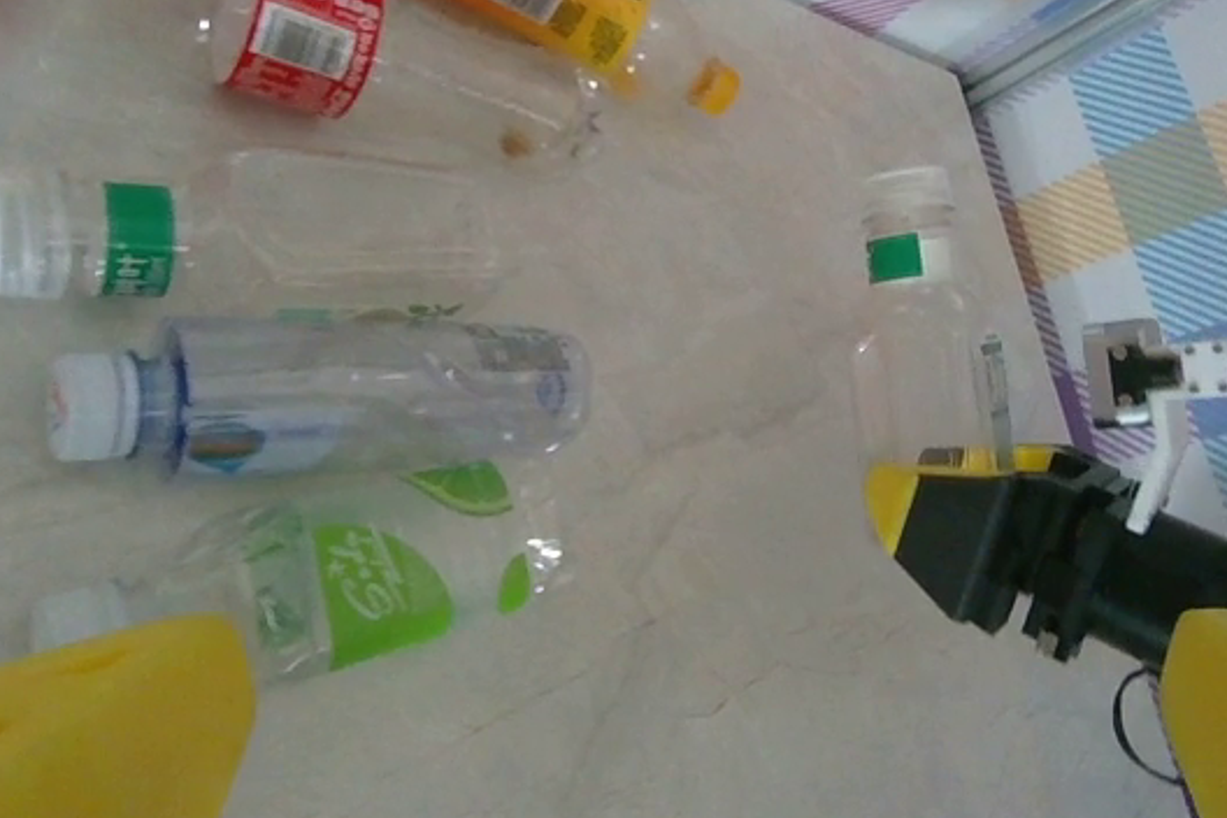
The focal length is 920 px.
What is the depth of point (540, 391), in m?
0.36
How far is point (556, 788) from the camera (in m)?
0.36
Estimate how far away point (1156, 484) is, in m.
0.34
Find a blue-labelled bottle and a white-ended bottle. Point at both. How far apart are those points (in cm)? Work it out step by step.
Blue-labelled bottle: at (233, 396), depth: about 28.5 cm
White-ended bottle: at (921, 400), depth: about 38.3 cm
Difference in the image plane: about 24.0 cm
Depth difference = 38.3 - 28.5 = 9.8 cm
Distance = sqrt(difference in the image plane^2 + depth difference^2) = sqrt(24.0^2 + 9.8^2) = 25.9 cm
